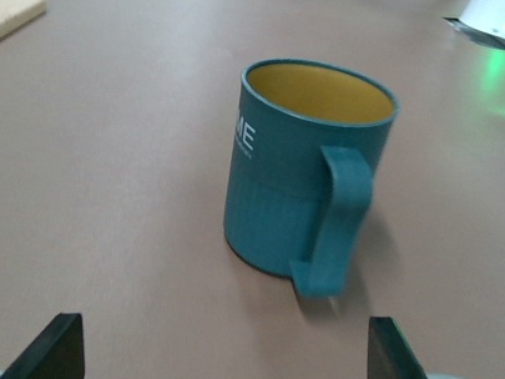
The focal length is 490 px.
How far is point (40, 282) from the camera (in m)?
0.226
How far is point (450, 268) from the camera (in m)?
0.285
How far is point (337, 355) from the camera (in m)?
0.218
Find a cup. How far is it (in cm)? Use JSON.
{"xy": [313, 124], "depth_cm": 21.1}
